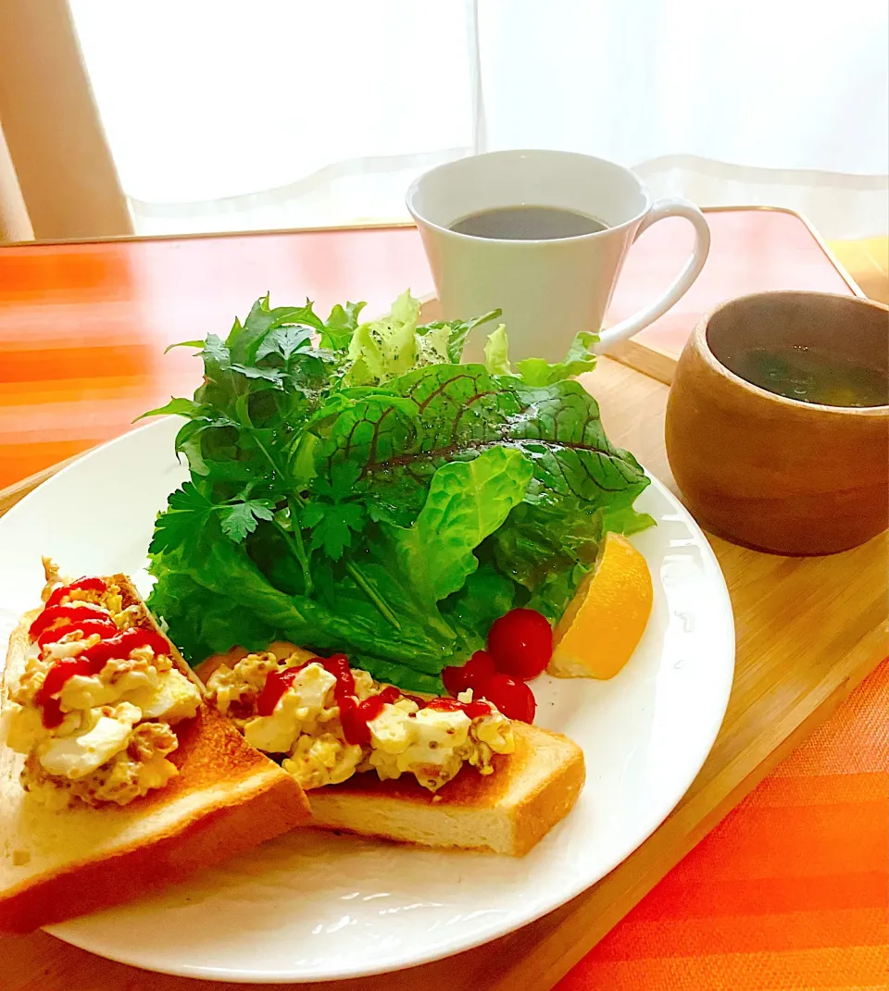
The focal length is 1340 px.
which nearer the green salad seen at 379,490 vs the toasted bread slice seen at 457,801: The toasted bread slice.
camera-to-red ketchup drizzle seen at 347,698 distance: 38 cm.
measured depth of the chopped egg seen at 330,740: 38 cm.
